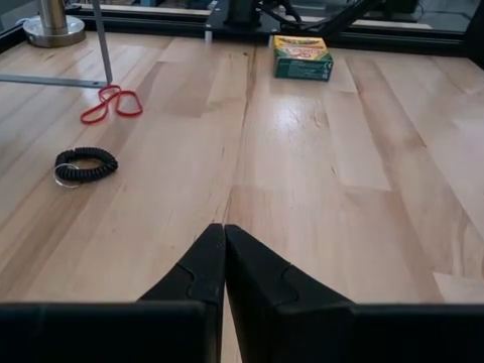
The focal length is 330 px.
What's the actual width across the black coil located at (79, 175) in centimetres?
Approx. 5.2 centimetres.
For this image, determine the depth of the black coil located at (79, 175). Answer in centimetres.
Approx. 27.3 centimetres.
